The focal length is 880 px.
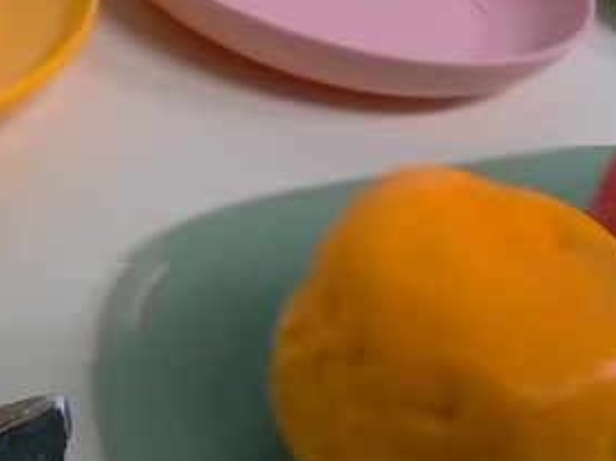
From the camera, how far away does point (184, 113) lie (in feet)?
0.891

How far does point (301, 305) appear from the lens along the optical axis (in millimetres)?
152

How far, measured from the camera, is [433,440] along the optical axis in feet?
0.435

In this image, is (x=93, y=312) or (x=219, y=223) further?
(x=219, y=223)

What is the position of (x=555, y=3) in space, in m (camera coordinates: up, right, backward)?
(0.089, 0.098, -0.362)

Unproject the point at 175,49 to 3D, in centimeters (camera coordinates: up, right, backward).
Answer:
(5.9, -4.4, -30.0)

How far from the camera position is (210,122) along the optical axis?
0.893 ft

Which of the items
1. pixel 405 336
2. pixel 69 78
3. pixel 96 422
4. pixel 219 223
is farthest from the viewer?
pixel 69 78

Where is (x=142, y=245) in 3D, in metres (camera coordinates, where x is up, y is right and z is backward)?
(-0.004, -0.042, -0.220)

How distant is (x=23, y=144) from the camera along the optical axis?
0.241 m

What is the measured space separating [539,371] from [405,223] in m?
0.034

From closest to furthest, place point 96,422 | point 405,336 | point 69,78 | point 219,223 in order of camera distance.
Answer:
1. point 405,336
2. point 96,422
3. point 219,223
4. point 69,78

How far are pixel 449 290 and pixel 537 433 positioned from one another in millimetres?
26

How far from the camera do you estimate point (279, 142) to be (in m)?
0.273

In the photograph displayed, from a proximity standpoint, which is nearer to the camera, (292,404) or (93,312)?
(292,404)

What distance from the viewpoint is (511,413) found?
0.130m

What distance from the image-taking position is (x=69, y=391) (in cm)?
18.0

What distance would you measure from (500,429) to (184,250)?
0.111 m

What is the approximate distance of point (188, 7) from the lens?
0.283m

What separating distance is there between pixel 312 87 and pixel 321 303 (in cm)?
16.8

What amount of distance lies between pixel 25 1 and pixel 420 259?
19.4 cm

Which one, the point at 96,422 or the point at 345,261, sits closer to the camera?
the point at 345,261

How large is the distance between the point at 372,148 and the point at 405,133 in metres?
0.018
